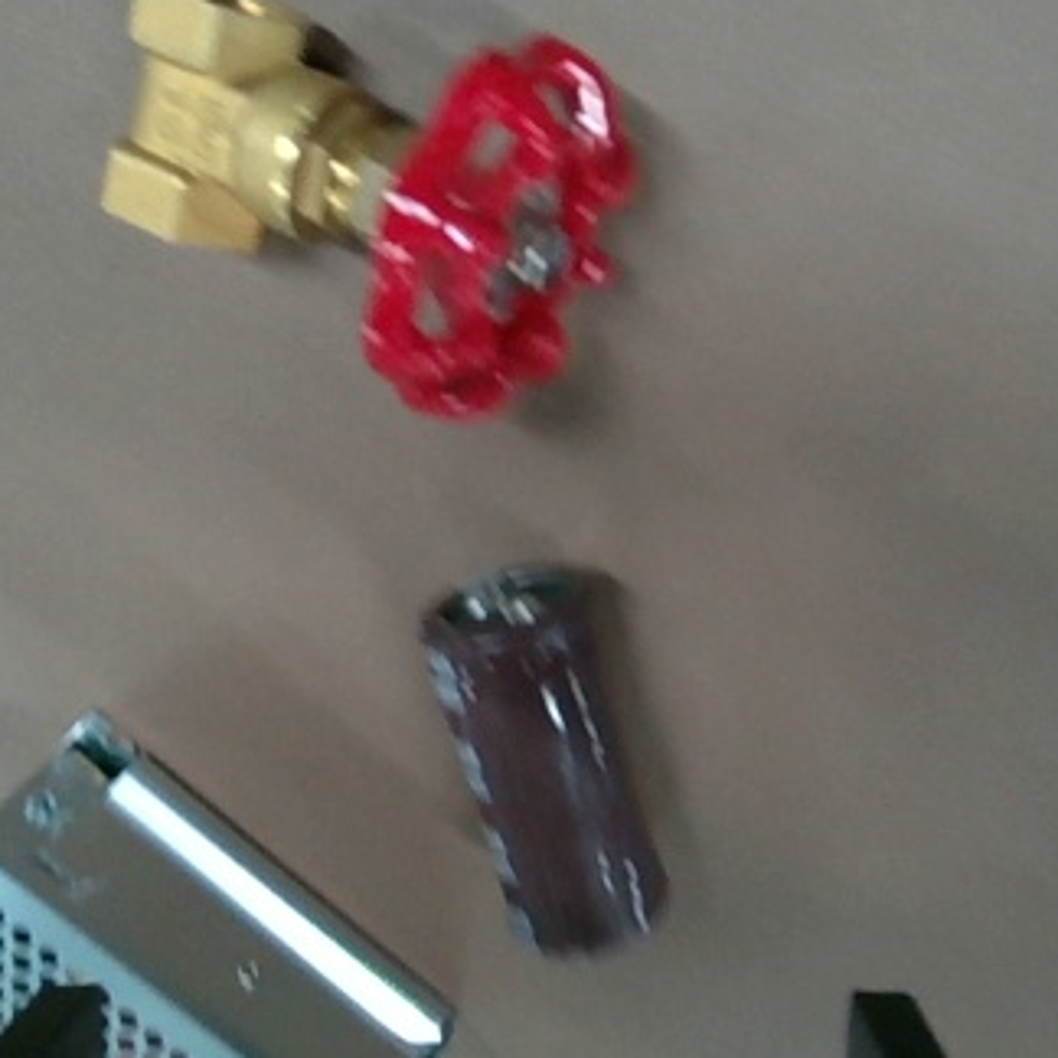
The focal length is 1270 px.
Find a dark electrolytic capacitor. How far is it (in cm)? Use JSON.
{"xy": [514, 641], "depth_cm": 20.1}
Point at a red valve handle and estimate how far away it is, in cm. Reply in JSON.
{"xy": [504, 191], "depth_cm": 15.5}
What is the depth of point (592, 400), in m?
0.205
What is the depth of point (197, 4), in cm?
17.0
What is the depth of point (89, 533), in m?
0.234
